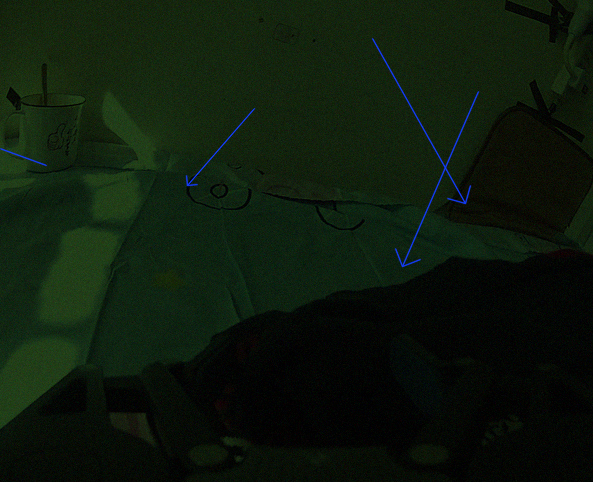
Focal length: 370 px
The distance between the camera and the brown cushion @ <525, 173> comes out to 59.2 cm.
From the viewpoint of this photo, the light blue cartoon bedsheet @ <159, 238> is 32.7 cm away.
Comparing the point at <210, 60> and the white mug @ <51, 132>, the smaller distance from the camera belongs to the white mug @ <51, 132>.
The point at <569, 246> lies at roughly 64.1 cm from the camera.
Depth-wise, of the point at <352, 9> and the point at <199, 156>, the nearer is the point at <352, 9>.
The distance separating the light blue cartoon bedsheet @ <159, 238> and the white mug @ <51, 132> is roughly 20.7 cm.
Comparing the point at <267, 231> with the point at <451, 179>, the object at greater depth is the point at <451, 179>.
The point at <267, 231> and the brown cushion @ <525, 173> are 50.8 cm apart.
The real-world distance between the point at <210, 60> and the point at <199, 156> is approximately 13.7 cm.
